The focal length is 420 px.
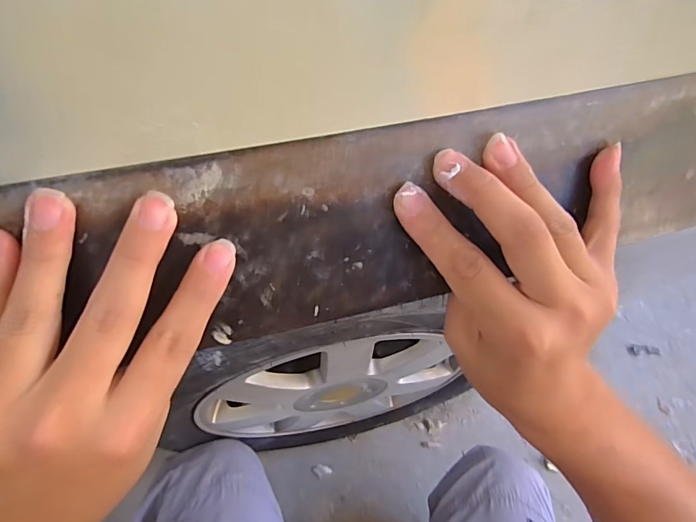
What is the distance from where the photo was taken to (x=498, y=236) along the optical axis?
0.182 meters

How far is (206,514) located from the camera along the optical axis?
1.770 feet

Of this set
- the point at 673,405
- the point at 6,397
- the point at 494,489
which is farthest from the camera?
the point at 673,405

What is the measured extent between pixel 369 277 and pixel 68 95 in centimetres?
14.0

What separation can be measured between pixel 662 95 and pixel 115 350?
0.287 m

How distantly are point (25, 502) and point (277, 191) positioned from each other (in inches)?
6.50

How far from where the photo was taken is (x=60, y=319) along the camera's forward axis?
6.86 inches

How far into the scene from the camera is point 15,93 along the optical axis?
14.4 centimetres

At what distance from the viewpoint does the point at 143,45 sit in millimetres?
145

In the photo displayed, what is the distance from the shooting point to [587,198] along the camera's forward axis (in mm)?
221

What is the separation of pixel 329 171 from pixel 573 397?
0.590ft

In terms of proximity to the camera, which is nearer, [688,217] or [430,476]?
[688,217]

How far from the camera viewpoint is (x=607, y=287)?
0.198 metres

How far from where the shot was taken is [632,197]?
0.767 feet

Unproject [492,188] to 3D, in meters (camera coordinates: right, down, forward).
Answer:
(0.063, -0.031, 0.180)

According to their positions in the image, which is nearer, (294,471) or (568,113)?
(568,113)

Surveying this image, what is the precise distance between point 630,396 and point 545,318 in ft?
3.122

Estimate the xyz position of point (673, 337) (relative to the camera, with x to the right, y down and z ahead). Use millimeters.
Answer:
(786, 185, 989)

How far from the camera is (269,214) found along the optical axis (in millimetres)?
189

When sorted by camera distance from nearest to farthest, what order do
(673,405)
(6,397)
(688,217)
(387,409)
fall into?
(6,397) → (688,217) → (387,409) → (673,405)

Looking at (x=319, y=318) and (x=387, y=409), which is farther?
(x=387, y=409)

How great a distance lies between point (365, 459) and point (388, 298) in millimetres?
739

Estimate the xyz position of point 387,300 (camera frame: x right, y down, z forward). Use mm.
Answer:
(21, 20, 216)
